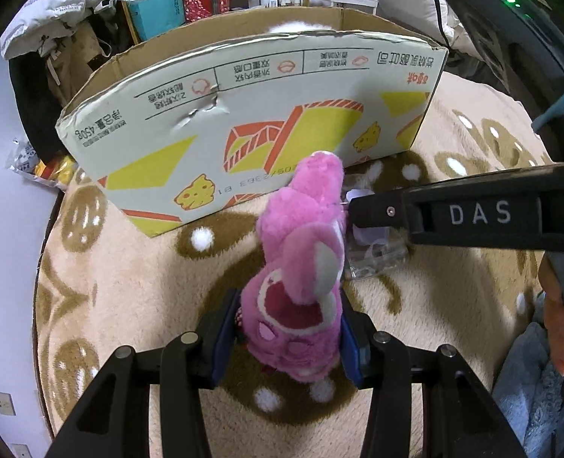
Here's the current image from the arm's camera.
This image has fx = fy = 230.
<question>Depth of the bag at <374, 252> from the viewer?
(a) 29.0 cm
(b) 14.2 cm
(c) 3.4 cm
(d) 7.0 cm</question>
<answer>(b) 14.2 cm</answer>
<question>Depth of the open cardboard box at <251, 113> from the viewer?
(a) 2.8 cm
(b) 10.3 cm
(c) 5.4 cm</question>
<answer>(b) 10.3 cm</answer>
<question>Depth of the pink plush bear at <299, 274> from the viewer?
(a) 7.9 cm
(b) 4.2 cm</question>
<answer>(a) 7.9 cm</answer>
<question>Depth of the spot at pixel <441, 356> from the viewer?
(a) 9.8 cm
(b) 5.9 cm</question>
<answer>(b) 5.9 cm</answer>
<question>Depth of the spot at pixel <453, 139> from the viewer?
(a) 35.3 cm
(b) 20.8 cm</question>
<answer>(b) 20.8 cm</answer>
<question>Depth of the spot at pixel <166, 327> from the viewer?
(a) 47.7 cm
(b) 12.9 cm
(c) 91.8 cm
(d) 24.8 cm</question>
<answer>(b) 12.9 cm</answer>
